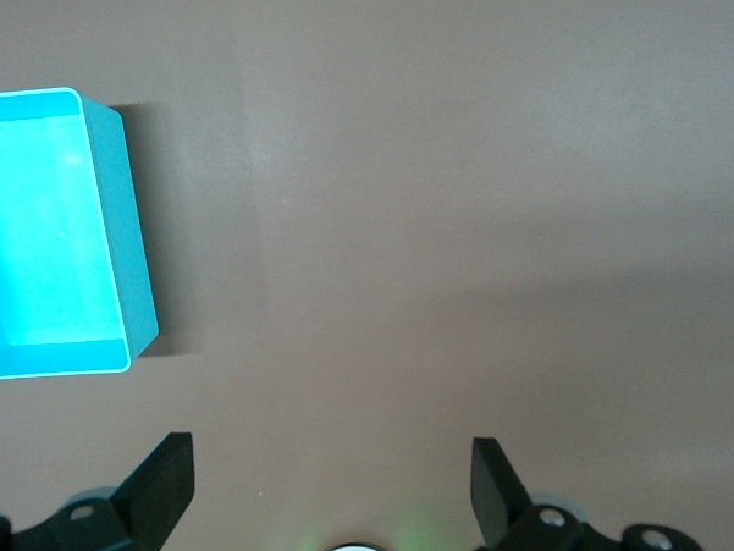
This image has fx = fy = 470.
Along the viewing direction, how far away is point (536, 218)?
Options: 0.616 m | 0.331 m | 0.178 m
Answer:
0.616 m
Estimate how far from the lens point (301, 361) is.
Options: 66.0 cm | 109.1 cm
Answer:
66.0 cm
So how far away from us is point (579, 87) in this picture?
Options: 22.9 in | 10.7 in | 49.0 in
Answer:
22.9 in
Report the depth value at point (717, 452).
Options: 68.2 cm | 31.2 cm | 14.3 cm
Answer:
68.2 cm
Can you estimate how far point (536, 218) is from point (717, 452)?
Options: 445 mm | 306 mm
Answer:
445 mm
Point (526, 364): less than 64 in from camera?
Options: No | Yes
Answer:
Yes
